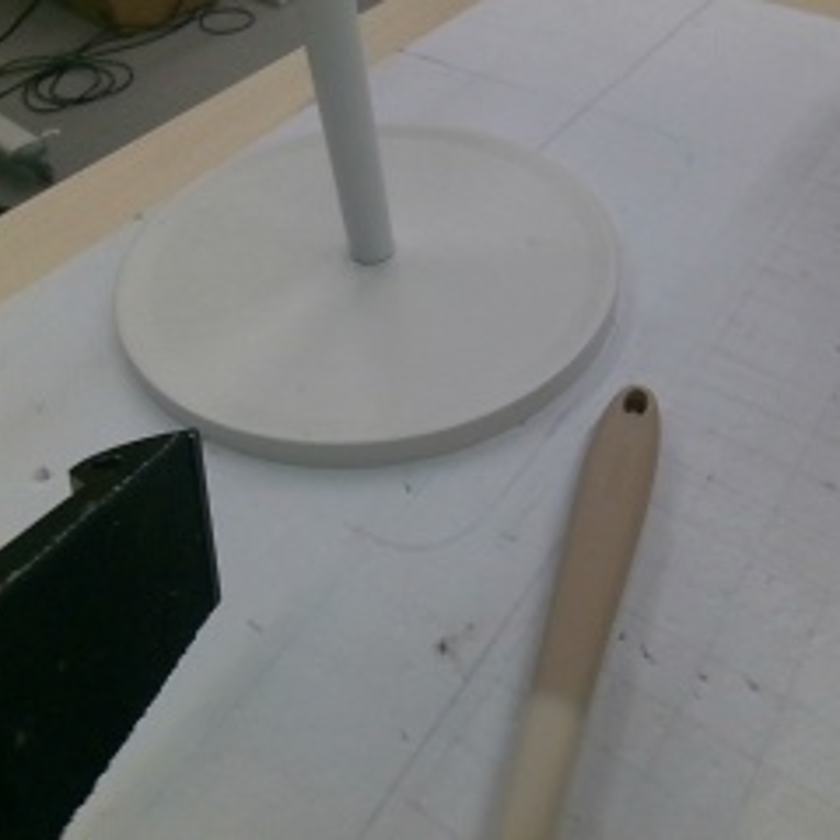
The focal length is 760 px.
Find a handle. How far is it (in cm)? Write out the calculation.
Position in the image: (607, 516)
Opposite edges: (551, 607), (612, 622)
Size in pixels = √((612 − 551)² + (622 − 607)²) = 63 px
Real size ≈ 1.8 cm
Depth = focal length × real size / size in pixels = 760 × 1.8 / 63 = 21.7 cm
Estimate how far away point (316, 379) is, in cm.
27.7
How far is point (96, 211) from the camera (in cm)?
38.7
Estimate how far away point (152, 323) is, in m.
0.296
